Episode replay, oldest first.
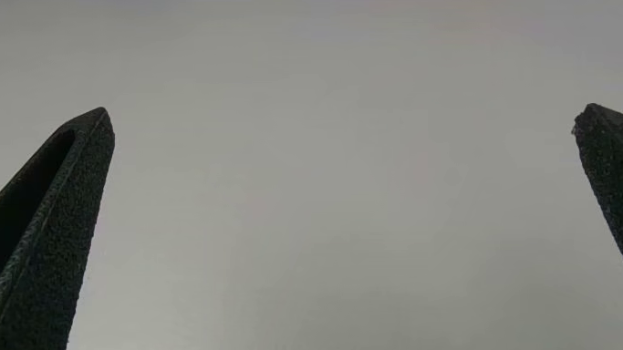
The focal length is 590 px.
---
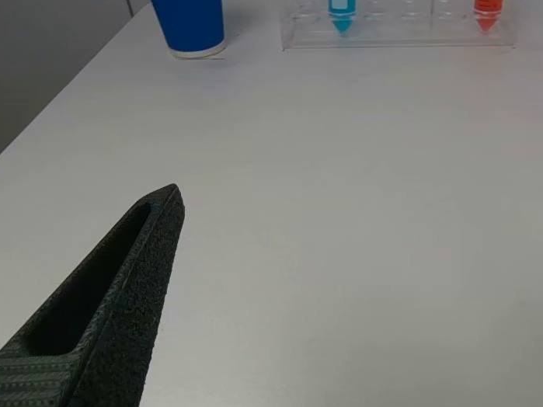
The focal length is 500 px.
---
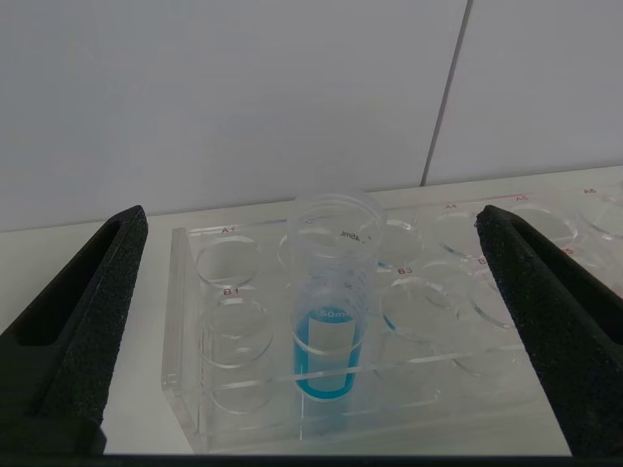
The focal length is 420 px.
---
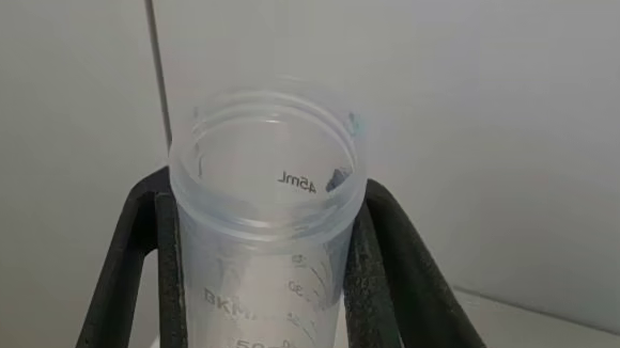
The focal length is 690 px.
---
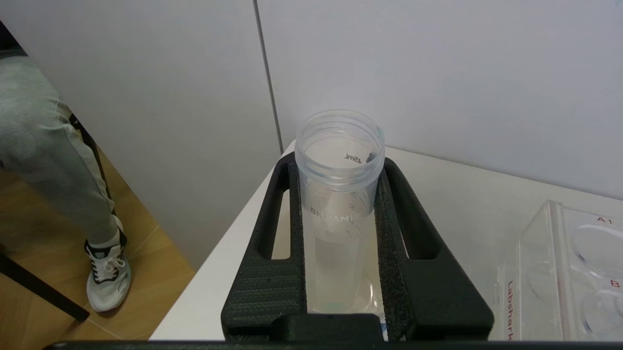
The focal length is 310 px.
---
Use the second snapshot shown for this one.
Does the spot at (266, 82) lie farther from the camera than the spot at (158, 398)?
Yes

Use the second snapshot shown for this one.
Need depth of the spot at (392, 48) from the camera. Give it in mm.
509mm

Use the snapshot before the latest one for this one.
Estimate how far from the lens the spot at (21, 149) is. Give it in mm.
456mm

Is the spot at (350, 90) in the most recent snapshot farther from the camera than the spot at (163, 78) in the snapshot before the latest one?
No

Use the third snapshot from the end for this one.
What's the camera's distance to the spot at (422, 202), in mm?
327mm

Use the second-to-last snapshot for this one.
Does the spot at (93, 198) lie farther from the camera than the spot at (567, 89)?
Yes

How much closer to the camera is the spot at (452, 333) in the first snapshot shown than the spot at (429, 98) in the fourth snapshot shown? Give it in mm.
64mm

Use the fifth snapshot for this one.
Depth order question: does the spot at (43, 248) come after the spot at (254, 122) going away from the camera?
Yes

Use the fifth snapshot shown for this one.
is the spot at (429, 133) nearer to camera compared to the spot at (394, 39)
No

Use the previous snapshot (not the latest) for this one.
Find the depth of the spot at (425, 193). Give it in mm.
338mm

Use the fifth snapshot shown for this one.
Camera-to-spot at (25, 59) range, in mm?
797mm

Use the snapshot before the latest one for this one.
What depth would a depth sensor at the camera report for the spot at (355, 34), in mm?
298mm

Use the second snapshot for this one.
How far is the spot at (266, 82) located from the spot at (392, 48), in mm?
140mm

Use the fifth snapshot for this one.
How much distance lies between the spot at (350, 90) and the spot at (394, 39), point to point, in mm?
62mm

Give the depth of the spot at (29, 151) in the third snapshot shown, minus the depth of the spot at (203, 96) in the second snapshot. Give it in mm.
-214mm

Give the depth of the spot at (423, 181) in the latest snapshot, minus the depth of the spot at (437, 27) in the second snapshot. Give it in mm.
-217mm

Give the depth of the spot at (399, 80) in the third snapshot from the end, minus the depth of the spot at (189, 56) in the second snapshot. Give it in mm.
-258mm

